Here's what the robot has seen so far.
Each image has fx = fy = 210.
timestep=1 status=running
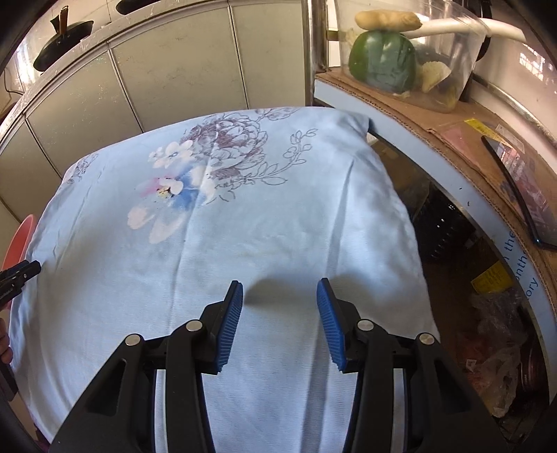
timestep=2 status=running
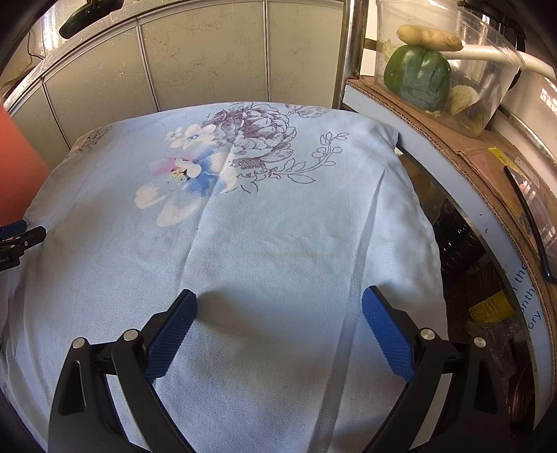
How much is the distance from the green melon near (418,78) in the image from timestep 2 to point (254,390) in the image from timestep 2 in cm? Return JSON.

{"answer_cm": 32.8}

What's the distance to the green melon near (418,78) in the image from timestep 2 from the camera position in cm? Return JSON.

{"answer_cm": 16.8}

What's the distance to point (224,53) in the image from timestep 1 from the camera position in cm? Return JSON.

{"answer_cm": 51.3}

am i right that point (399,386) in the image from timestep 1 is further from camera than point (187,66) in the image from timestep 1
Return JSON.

{"answer": false}

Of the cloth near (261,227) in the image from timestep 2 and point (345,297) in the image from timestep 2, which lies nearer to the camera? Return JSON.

{"answer": "point (345,297) in the image from timestep 2"}

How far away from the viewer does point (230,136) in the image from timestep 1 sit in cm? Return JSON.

{"answer_cm": 22.9}

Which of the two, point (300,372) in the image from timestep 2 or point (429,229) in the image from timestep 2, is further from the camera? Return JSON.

{"answer": "point (429,229) in the image from timestep 2"}

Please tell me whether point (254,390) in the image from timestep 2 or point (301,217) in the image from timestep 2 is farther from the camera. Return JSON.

{"answer": "point (301,217) in the image from timestep 2"}

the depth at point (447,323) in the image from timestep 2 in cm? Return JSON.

{"answer_cm": 9.7}

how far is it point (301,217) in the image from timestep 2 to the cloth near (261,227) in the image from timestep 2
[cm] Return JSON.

{"answer_cm": 2.9}

